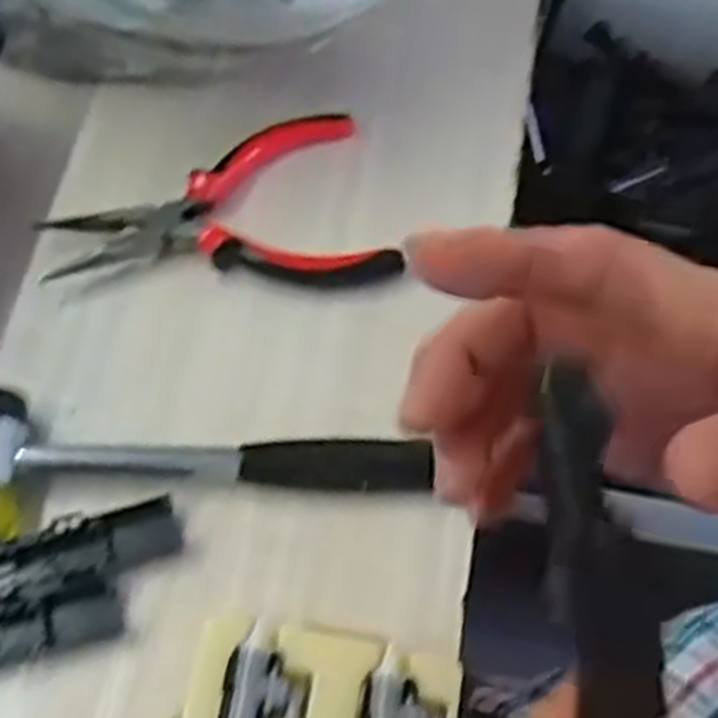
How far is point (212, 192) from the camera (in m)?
0.434
